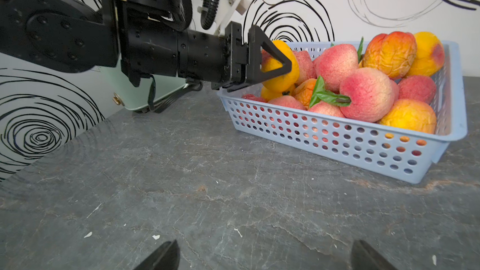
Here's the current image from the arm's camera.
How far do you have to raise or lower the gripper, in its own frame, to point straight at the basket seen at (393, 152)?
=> Move 0.024 meters down.
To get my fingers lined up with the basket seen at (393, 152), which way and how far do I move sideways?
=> That's 0.153 meters right.
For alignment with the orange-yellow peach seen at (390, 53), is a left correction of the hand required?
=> No.
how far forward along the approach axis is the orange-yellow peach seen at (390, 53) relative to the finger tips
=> 0.236 meters ahead.
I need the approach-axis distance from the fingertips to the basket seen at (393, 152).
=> 0.136 meters.
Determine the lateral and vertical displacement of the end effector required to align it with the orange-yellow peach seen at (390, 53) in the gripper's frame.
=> It's 0.179 meters right and 0.072 meters up.
